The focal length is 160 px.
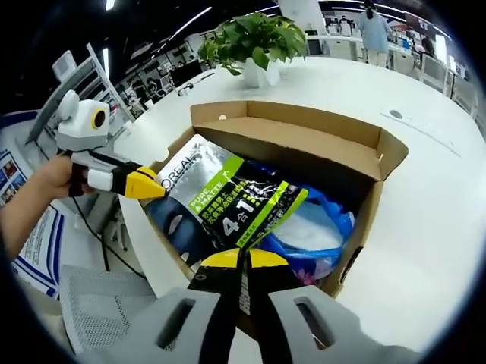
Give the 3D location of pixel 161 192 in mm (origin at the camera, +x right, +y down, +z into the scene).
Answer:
(-93, 15, 163)

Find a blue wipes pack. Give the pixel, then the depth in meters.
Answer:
(315, 228), 0.138 meters

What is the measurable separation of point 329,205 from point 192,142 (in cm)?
17.3

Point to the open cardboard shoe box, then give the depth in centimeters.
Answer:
(365, 140), 20.5 centimeters

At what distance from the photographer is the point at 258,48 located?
0.34 m

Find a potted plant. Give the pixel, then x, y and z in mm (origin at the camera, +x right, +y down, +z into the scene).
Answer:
[254, 41], at (33, -417, 351)

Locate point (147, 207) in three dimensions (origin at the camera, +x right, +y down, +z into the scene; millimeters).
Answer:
(-115, 34, 165)

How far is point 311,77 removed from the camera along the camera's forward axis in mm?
473

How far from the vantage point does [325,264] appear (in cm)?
10.7

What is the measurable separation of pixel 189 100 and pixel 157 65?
6.08m

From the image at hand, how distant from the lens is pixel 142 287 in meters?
0.20

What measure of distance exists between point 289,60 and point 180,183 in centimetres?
96.1

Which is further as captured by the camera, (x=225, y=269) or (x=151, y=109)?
(x=151, y=109)

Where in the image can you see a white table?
(425,220)

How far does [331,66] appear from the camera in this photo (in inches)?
20.10

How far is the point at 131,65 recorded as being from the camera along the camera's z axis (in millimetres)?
3680

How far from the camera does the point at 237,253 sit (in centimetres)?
10.3

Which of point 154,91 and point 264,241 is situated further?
point 154,91

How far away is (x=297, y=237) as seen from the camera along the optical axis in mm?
137

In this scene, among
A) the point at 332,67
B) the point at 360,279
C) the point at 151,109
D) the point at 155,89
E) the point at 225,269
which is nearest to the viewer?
the point at 225,269

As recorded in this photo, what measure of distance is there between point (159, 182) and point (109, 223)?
2.06 m
